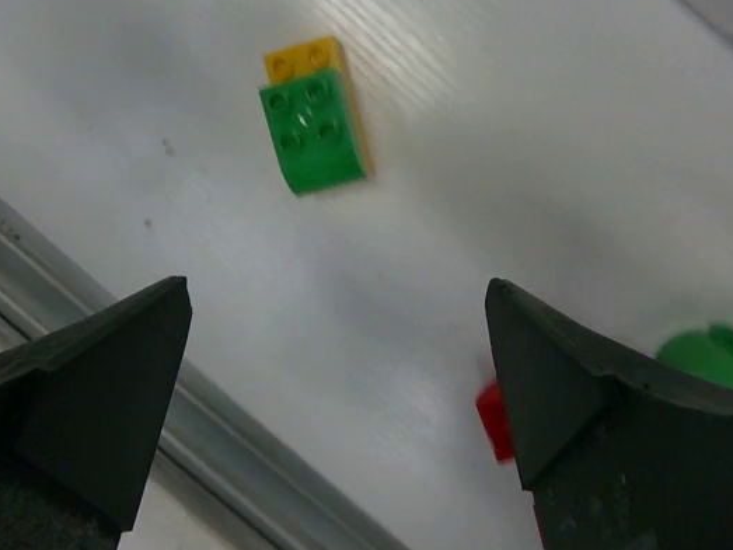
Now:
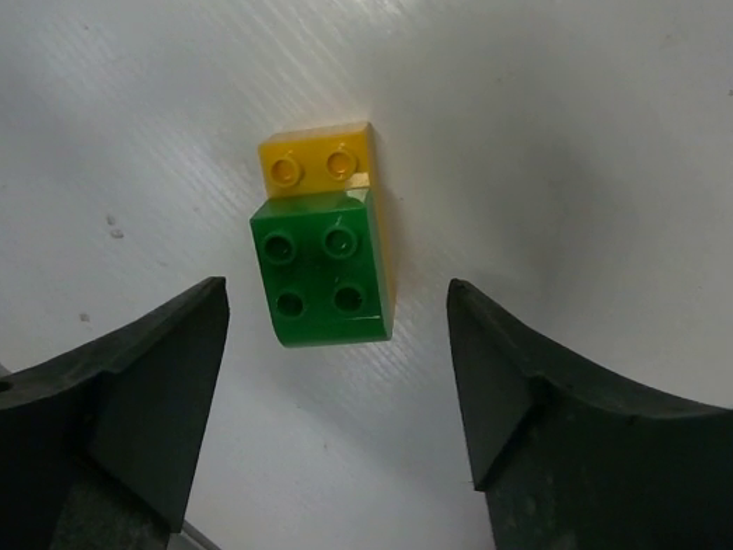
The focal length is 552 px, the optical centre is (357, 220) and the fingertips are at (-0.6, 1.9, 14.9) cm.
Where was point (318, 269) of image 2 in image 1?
[305, 114]
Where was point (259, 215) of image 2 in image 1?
[264, 89]
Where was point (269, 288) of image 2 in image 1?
[273, 130]
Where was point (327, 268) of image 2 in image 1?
[311, 112]
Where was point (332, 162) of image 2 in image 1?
[312, 55]
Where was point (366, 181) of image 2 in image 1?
[334, 67]
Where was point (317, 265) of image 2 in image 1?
[304, 111]
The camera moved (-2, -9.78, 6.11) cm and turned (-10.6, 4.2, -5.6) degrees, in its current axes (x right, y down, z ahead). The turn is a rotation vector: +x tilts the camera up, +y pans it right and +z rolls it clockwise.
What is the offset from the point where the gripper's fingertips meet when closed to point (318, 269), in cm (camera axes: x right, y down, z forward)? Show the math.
Same point in image 1: (305, 114)
Lens distortion: small
With the camera's turn undone = (305, 114) rotated by (10.6, -4.2, 5.6) degrees = (276, -6)
Shift in y = -6 - 269 = -275 px
Pixels from centre = -6 - 220 = -226 px
Depth = (focal length * move down - pixels from centre * move ahead) / shift = (552 * (-9.78) - (-226) * 6.11) / (-275) = (-5398.56 - (-1380.86)) / (-275) = -4017.7 / (-275) = 14.6 cm
Right of the camera = (x - centre x) * depth / focal length = (318 - 357) * 14.6 / 552 = -1.0 cm
Down from the camera = (y - centre y) * depth / focal length = (269 - 220) * 14.6 / 552 = 1.3 cm
Offset = (right, down, depth) - fingertips = (-1.0, 1.3, 14.6) - (-0.6, 1.9, 14.9) = (-0.4, -0.6, -0.3) cm
Is that point where the fingertips would close? yes
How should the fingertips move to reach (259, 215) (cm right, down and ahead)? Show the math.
Same point in image 1: (264, 89)
Lens distortion: small
With the camera's turn undone = (264, 89) rotated by (10.6, -4.2, 5.6) degrees = (234, -40)
Shift in y = -40 - 215 = -255 px
Pixels from centre = -40 - 220 = -260 px
Depth = (focal length * move down - pixels from centre * move ahead) / shift = (552 * (-9.78) - (-260) * 6.11) / (-255) = (-5398.56 - (-1588.6)) / (-255) = -3809.96 / (-255) = 14.9 cm
Right of the camera = (x - centre x) * depth / focal length = (259 - 357) * 14.9 / 552 = -2.6 cm
Down from the camera = (y - centre y) * depth / focal length = (215 - 220) * 14.9 / 552 = -0.1 cm
Offset = (right, down, depth) - fingertips = (-2.6, -0.1, 14.9) - (-0.6, 1.9, 14.9) = (-2.0, -2.0, 0.0) cm
Is that point where the fingertips would close? no
